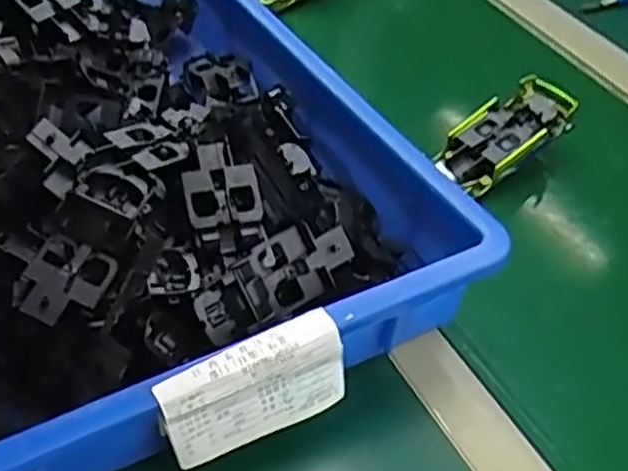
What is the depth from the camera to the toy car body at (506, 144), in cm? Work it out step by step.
Edge pixels: (448, 177), (562, 89)
Actual span parallel to the image plane ≈ 11.5 cm
Apparent span = sqrt((562 - 448)^2 + (177 - 89)^2) = 144 px
Focal length ≈ 740 px
Distance = focal length * actual span / apparent span = 740 * 11.5 / 144 = 59.1 cm
